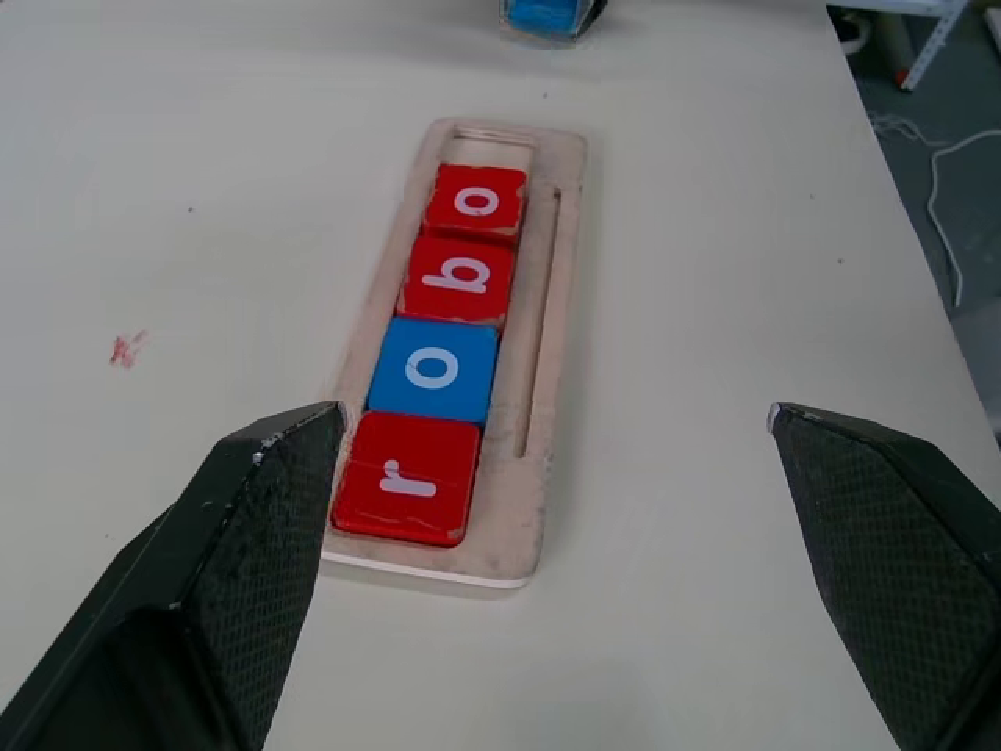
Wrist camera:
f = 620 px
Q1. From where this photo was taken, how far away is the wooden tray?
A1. 0.149 meters

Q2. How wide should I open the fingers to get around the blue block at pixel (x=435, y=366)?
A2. 0.031 meters

